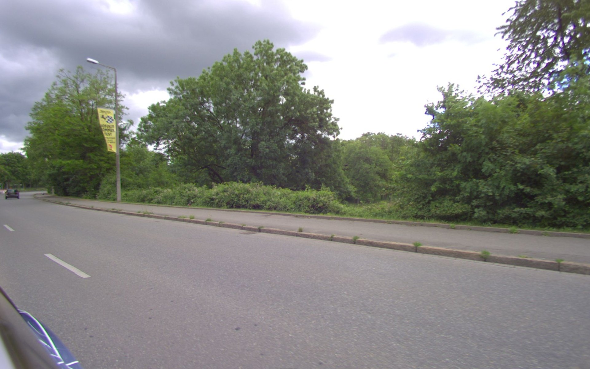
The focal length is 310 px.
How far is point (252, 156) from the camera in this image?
107 feet

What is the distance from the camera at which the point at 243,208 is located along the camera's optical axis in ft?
48.5

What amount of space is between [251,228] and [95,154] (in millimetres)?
33911

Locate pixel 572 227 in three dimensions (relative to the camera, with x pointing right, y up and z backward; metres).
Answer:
(6.45, -0.97, -7.01)

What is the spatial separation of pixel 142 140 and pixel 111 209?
14013 mm

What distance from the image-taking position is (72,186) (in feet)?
126

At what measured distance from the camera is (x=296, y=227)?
29.8 ft

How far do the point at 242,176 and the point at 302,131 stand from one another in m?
7.26

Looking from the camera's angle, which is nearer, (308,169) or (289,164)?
(289,164)

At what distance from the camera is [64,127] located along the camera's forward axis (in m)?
32.0

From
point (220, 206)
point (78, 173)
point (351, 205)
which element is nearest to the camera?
point (351, 205)

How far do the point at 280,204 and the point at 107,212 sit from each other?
11869mm

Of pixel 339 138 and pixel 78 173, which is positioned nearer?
pixel 339 138

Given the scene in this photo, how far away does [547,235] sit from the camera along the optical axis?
653cm

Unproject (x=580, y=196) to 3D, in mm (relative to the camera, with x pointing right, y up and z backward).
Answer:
(7678, -340, -8130)

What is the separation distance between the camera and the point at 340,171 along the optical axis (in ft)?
108

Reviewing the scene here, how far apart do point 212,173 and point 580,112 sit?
3622 cm

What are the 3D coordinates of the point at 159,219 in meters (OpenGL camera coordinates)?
(-5.93, -1.56, -13.82)

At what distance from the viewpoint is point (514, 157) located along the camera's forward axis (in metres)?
7.87

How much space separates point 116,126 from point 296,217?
71.6 ft

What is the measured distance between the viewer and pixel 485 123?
927 cm

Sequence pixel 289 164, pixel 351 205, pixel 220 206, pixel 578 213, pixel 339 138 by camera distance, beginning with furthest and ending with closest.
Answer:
pixel 289 164
pixel 339 138
pixel 220 206
pixel 351 205
pixel 578 213
